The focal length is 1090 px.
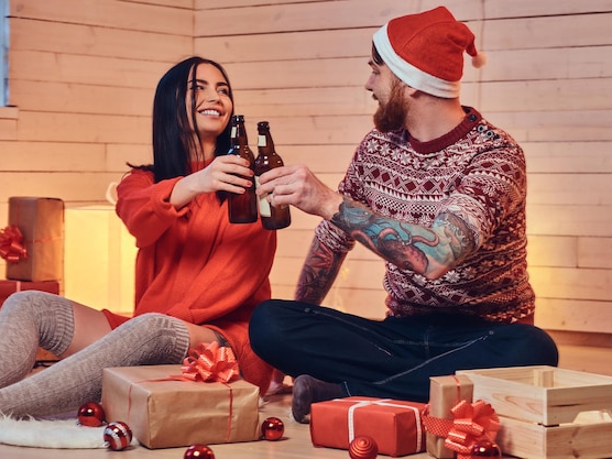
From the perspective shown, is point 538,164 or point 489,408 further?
point 538,164

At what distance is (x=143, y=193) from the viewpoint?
280 cm

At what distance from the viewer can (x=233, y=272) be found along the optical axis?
9.25ft

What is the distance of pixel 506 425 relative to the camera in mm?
2226

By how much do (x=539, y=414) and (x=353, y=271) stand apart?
2405 millimetres

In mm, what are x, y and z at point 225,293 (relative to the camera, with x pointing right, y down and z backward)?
(-208, 164, -2811)

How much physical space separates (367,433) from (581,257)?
2.08 metres

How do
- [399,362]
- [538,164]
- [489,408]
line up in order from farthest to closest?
[538,164] → [399,362] → [489,408]

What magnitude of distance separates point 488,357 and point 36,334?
1.07 metres

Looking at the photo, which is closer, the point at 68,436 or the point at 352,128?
the point at 68,436

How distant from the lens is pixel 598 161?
4050mm

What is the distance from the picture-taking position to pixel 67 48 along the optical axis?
4442 mm

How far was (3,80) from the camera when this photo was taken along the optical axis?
4.34 m

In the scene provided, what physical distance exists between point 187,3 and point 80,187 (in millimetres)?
942

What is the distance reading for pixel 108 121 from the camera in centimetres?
459

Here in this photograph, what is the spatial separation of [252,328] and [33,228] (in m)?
1.58

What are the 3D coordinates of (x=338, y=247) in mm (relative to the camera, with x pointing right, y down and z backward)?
(86, 47, -2889)

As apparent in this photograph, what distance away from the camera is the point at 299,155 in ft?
15.2

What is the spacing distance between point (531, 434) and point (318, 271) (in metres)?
0.90

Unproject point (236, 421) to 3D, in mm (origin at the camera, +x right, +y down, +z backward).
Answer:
(-151, 413, -2352)

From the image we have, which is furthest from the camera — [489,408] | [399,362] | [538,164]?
[538,164]

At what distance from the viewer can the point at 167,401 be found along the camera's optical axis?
226cm

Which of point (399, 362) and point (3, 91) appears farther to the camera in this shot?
point (3, 91)
